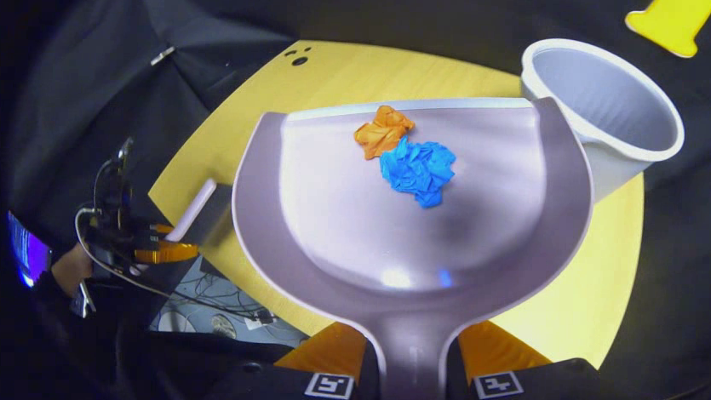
### What's the depth to the blue paper wad seen at (x=417, y=169) (cm)? Just the number.
15.7

### how far the pale dustpan seen at (x=409, y=250) from the table seen at (x=597, y=284)
Measure in cm. Just the number.
29.1

### Could you estimate how far the spot at pixel (x=526, y=261) is from the camera (cm)? Just the number.
11.9

### Is the table seen at (x=597, y=284) out past 50 cm from the camera?
No

### Does the spot at pixel (x=337, y=188) or the spot at pixel (x=569, y=211) sit farther from the camera?
spot at pixel (x=337, y=188)

